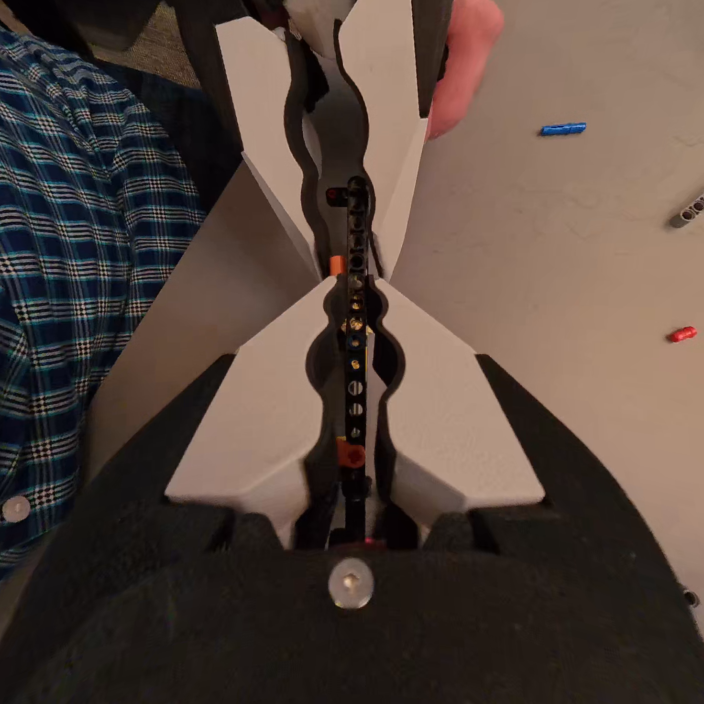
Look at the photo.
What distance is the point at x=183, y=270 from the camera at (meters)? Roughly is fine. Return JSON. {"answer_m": 0.23}
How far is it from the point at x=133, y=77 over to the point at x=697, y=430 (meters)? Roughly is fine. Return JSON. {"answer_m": 0.43}
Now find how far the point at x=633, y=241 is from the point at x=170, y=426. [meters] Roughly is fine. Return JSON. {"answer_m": 0.24}
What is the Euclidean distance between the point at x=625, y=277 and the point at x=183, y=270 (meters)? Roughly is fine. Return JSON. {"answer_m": 0.25}
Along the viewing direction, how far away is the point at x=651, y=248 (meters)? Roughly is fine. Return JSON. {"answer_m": 0.20}
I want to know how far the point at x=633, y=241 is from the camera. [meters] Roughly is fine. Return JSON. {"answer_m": 0.20}
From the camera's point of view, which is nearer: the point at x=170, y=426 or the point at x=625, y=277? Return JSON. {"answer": "point at x=170, y=426"}
